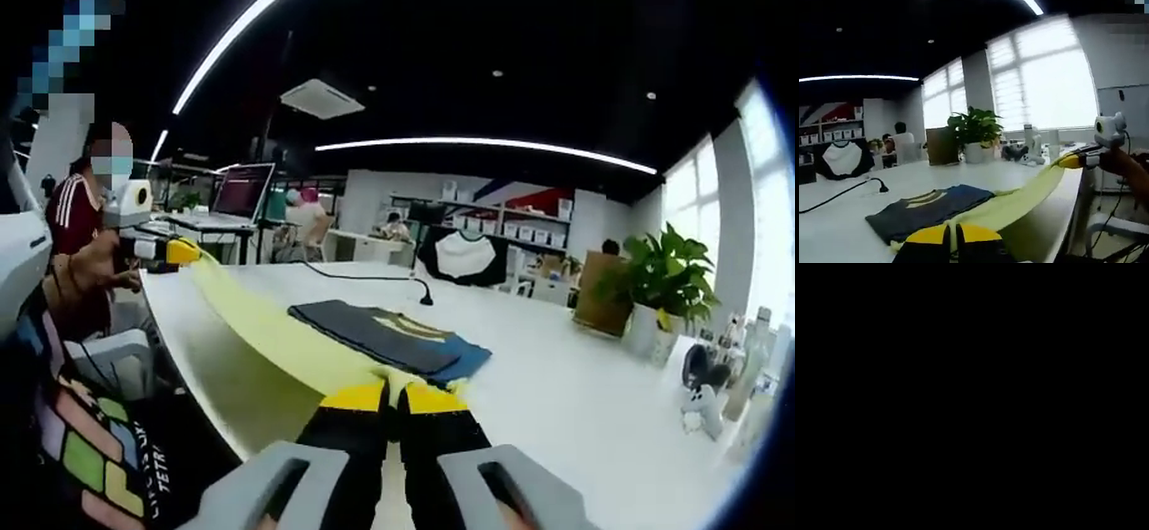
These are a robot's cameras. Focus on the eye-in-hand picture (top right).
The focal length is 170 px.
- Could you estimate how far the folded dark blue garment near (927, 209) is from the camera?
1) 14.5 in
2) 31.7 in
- 1)
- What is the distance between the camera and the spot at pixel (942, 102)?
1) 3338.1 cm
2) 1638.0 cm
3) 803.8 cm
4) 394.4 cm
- 4)
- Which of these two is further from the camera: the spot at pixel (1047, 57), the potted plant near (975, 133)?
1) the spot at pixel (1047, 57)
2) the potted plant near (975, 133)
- 1)
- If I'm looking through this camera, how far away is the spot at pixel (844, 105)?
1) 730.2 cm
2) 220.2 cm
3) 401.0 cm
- 3)
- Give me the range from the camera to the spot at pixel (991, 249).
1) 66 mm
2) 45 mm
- 1)
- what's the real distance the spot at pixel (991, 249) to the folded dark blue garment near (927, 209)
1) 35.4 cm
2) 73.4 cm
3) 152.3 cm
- 1)
